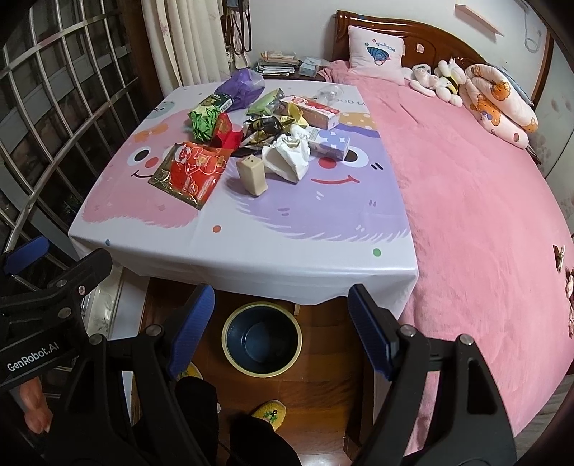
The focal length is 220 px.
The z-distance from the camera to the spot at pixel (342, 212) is 327mm.
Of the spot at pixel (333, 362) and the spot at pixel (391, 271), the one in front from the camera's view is the spot at pixel (391, 271).
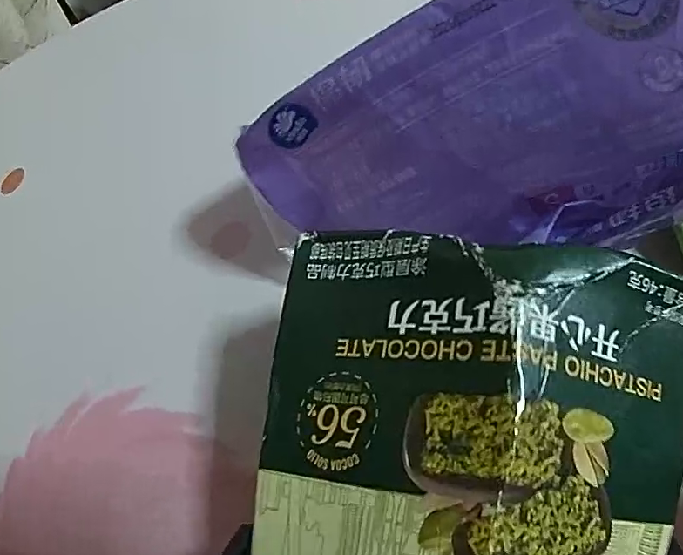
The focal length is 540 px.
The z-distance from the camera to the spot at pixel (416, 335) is 87mm.
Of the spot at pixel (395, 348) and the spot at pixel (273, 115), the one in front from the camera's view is the spot at pixel (395, 348).
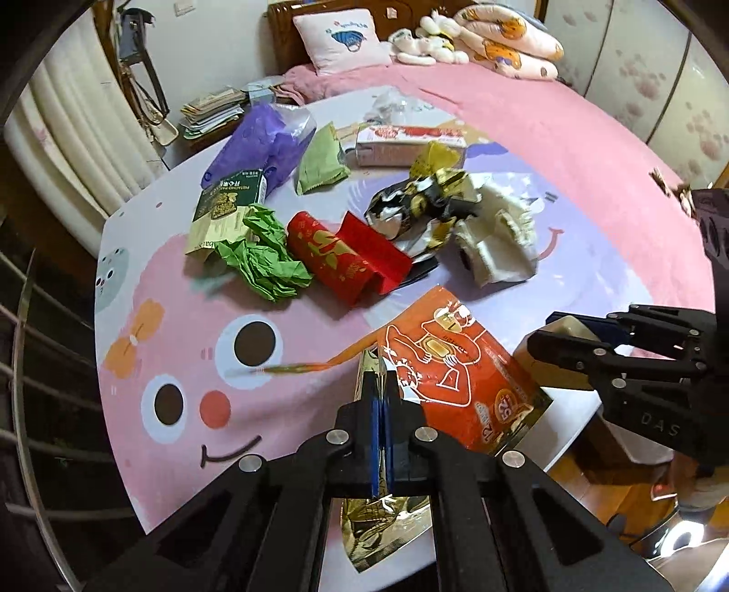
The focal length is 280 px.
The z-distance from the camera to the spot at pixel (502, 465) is 64mm.
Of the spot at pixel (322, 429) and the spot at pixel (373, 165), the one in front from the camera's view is the spot at pixel (322, 429).
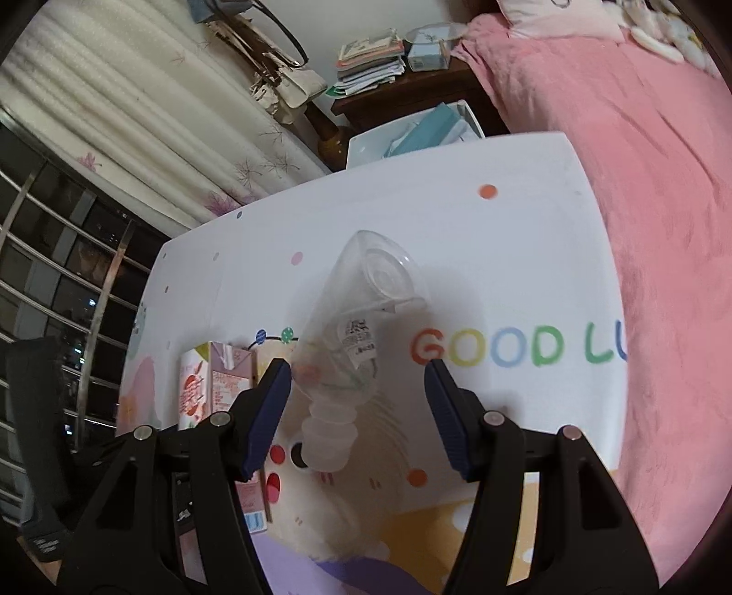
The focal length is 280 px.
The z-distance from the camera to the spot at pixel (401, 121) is 651mm.
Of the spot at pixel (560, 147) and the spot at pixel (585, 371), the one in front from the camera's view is the spot at pixel (585, 371).
